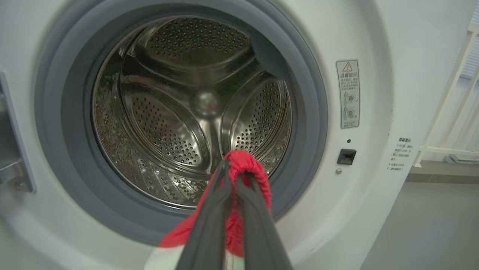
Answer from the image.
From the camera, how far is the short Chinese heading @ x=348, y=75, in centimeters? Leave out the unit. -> 19.7
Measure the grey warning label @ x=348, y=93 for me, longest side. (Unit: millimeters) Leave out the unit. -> 79
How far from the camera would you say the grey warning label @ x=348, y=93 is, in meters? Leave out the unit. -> 0.204
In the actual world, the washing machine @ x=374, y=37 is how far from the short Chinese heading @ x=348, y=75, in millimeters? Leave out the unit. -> 43
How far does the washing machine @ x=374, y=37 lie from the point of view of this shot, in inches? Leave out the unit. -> 7.0
